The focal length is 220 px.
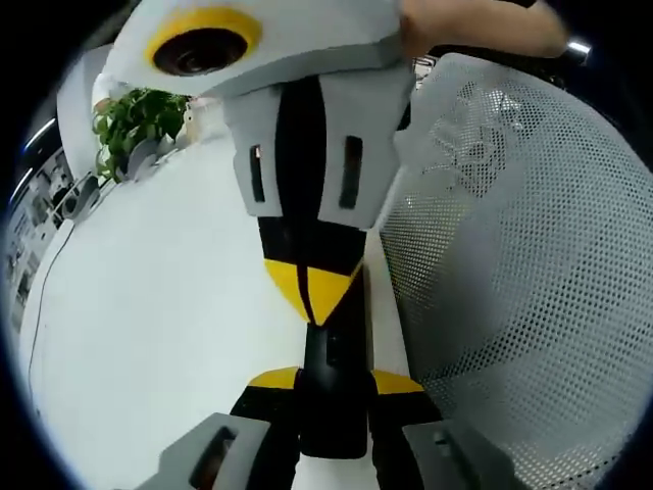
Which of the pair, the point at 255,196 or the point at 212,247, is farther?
the point at 212,247

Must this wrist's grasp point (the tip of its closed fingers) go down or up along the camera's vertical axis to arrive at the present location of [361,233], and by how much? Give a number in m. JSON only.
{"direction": "up", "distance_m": 0.063}

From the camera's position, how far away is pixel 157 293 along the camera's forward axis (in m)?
0.15

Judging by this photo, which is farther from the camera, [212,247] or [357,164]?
[212,247]

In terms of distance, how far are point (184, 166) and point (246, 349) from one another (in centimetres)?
40.2

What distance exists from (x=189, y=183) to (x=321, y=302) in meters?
0.32

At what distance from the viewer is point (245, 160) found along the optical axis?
0.270ft

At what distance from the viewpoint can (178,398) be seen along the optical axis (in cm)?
9.9

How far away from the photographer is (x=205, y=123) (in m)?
0.36

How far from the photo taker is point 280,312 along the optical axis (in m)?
0.15

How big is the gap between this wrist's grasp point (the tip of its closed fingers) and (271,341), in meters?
0.04

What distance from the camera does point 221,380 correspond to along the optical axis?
0.12 m

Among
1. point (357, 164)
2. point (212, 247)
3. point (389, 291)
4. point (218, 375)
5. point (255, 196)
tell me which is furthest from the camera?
point (212, 247)

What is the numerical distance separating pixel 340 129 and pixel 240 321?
14.0 cm

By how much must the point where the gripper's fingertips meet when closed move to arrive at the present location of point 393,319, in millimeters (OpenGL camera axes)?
(42, 11, -25)

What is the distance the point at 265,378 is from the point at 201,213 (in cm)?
22.2

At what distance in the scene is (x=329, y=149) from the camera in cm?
6.8

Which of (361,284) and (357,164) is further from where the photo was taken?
(361,284)

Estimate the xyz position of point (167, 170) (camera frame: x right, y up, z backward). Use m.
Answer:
(-0.362, 0.199, -0.318)

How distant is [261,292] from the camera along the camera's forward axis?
0.16m

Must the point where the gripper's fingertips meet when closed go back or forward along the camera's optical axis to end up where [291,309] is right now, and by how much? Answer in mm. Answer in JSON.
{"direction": "forward", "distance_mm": 28}

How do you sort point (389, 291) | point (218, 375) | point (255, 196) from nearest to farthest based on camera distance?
point (255, 196) → point (218, 375) → point (389, 291)

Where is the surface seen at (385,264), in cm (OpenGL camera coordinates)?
(4.0, 0.0, -18.1)

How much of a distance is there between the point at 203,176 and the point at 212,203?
0.349 ft

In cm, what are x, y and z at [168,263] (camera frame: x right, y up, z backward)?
(-17.5, 0.1, -17.2)

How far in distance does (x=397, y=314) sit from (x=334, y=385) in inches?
2.77

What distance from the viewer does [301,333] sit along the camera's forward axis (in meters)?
0.14
